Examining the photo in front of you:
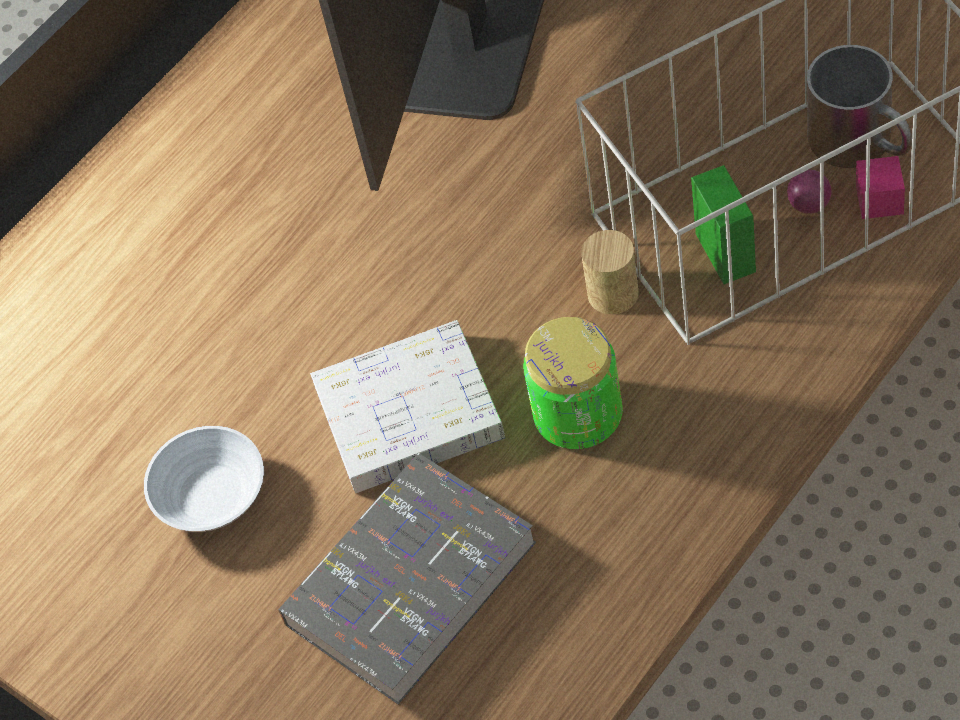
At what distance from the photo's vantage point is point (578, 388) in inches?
79.12

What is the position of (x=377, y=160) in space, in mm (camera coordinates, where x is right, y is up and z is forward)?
(-98, 191, 2165)

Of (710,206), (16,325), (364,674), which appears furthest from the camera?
(16,325)

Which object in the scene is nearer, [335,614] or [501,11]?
[335,614]

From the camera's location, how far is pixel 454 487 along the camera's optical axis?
2051 millimetres

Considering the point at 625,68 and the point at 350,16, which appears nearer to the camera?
the point at 350,16

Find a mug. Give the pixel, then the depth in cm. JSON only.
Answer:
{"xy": [852, 88], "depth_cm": 225.3}

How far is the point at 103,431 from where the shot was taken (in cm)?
217.4

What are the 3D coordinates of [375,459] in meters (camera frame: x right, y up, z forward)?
(-0.096, -0.092, 2.083)

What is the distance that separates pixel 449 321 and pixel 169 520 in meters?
0.34

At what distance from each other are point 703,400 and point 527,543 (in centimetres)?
22.1

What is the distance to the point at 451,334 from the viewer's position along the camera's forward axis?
2150mm

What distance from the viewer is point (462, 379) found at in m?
2.12

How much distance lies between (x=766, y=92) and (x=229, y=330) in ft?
1.96

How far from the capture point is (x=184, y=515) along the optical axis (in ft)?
6.90

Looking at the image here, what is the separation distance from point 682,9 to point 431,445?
1.952 feet

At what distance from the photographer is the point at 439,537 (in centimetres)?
202.4

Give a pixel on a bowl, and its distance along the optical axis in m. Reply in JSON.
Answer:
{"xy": [203, 478], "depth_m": 2.124}

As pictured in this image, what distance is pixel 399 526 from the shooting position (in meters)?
2.04
